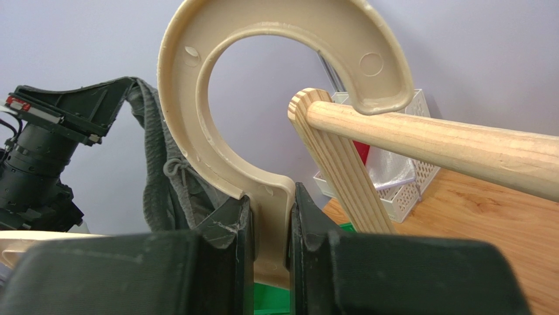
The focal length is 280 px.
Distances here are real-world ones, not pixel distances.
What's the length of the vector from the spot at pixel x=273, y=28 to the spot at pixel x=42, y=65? ~690 millimeters
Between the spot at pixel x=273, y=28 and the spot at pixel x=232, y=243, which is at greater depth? The spot at pixel x=273, y=28
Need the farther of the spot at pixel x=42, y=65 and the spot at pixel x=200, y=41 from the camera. The spot at pixel x=42, y=65
